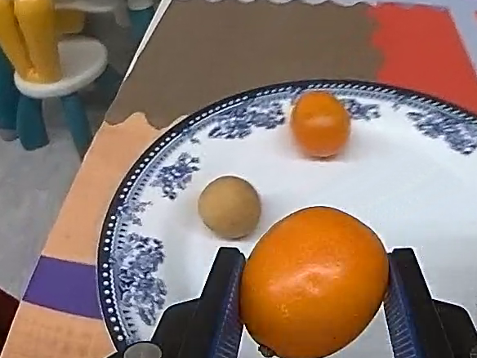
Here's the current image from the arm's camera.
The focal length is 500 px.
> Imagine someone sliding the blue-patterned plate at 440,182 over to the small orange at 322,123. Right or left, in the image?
left
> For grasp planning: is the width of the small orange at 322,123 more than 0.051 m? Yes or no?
no
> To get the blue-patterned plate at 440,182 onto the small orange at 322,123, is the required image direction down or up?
up
